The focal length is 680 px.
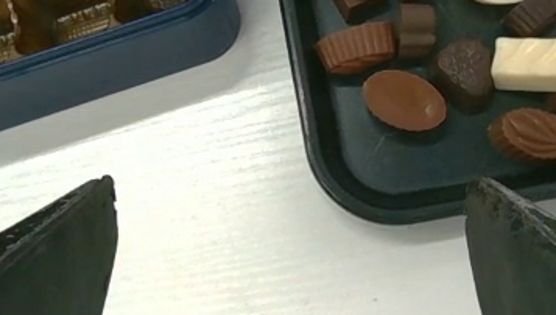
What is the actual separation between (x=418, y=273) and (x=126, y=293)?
12.9cm

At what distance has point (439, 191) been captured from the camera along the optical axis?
297 millimetres

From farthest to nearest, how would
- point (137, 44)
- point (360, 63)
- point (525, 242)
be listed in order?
1. point (360, 63)
2. point (137, 44)
3. point (525, 242)

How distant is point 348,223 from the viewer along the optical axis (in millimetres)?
303

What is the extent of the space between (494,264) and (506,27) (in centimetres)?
21.0

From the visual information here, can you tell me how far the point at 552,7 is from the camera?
0.965ft

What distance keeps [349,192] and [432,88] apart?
59mm

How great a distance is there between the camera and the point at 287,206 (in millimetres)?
306

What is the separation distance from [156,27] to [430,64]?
126mm

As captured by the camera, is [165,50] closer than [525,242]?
No

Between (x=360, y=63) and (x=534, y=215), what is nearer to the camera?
(x=534, y=215)

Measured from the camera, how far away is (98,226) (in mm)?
136

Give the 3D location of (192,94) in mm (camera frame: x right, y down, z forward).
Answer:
(-40, -30, 321)

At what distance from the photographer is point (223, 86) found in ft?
1.050

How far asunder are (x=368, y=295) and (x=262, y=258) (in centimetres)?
4.9

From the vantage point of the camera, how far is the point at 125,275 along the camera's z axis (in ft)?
1.007

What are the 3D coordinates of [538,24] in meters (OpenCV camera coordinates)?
(0.116, -0.060, 0.294)

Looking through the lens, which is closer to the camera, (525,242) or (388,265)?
(525,242)

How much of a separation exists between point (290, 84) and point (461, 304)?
0.125 meters

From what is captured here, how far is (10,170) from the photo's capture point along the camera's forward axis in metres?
0.321

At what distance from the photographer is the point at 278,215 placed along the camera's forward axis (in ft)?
1.004

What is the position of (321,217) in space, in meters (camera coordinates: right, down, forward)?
(0.020, 0.027, 0.304)

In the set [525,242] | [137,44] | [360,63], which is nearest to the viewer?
[525,242]
